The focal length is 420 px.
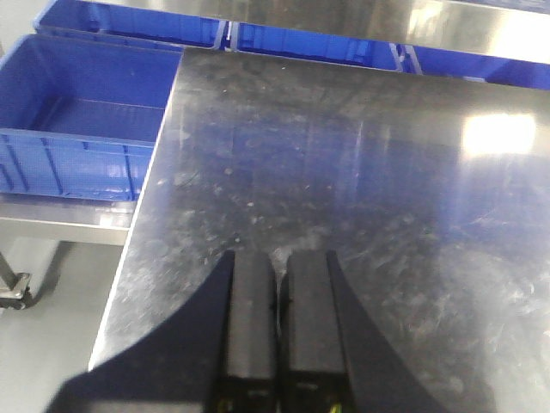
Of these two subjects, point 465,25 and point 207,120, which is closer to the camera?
point 207,120

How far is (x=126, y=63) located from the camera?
0.976m

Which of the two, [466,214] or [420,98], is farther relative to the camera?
[420,98]

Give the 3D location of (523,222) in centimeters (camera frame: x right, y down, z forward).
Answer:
(23.5, 3.2, 39.4)

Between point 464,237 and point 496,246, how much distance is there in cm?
2.7

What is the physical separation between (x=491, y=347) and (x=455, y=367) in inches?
1.36

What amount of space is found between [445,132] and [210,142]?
258 mm

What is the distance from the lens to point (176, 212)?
0.356 m

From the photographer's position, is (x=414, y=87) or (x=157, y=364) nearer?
(x=157, y=364)

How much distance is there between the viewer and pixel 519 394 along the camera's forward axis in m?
0.284

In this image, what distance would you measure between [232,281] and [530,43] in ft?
1.781

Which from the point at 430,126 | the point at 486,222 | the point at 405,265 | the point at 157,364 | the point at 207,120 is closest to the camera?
the point at 157,364

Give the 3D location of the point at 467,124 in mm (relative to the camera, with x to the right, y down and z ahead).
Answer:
(230, -72, 490)

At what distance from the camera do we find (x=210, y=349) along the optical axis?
0.075 metres

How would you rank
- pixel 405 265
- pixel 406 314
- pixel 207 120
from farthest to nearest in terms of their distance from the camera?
pixel 207 120, pixel 405 265, pixel 406 314

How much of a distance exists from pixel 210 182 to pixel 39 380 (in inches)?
34.67

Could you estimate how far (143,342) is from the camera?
76mm

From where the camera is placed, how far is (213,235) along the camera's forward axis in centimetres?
34.5

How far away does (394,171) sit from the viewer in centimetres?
42.1

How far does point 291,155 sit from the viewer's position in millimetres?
420

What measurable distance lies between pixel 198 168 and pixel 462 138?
0.950ft

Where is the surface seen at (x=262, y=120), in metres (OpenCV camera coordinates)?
(-0.003, -0.071, 0.453)

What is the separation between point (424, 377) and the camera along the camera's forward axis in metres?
0.283
